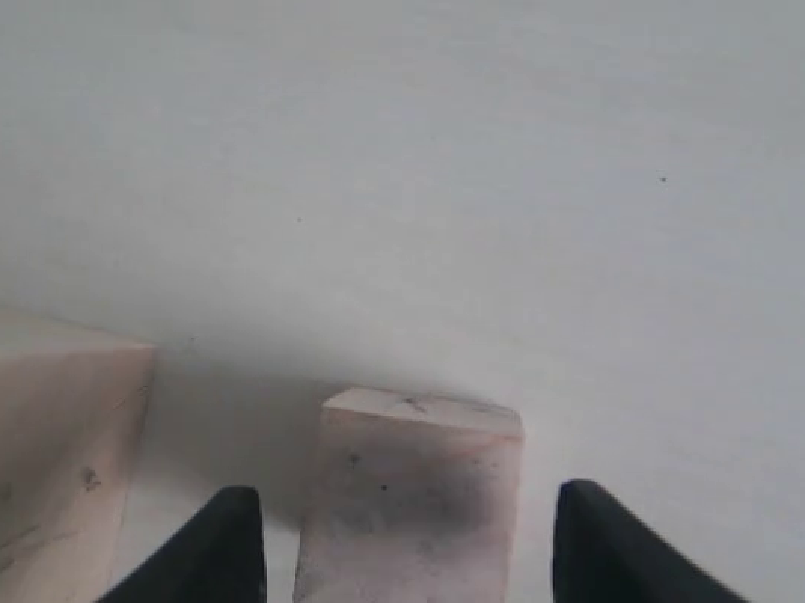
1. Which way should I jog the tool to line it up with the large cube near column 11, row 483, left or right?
Hmm, left.
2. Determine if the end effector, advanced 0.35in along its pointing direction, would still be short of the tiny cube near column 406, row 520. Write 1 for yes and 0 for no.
1
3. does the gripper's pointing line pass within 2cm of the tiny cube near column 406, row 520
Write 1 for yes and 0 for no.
1
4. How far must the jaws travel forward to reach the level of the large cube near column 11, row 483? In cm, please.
The large cube near column 11, row 483: 2.7cm.
